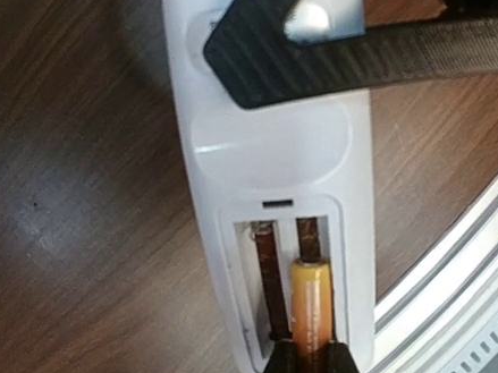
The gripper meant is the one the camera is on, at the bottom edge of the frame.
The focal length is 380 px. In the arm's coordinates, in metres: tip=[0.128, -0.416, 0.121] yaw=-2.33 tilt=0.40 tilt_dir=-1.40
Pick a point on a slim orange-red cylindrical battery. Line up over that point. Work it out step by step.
Slim orange-red cylindrical battery: pixel (311, 279)
Spot straight below the gripper: (311, 359)
Error right in the image ≈ -0.001 m
Error up in the image ≈ 0.025 m
Image right, in the arm's axes = (cos(yaw), sin(yaw)) = (cos(-2.33), sin(-2.33)) = (-0.688, -0.725)
Image up, in the arm's axes = (-sin(yaw), cos(yaw)) = (0.725, -0.688)
Move = error right · image right + error up · image up = -0.001 · (-0.688, -0.725) + 0.025 · (0.725, -0.688) = (0.019, -0.016) m
New position = tip + move = (0.128, -0.416) + (0.019, -0.016) = (0.147, -0.432) m
Length of the move = √(0.019² + (-0.016)²) = 0.025 m
Lined up before moving (within 0.02 m)? 0.025 ≥ 0.02, so no
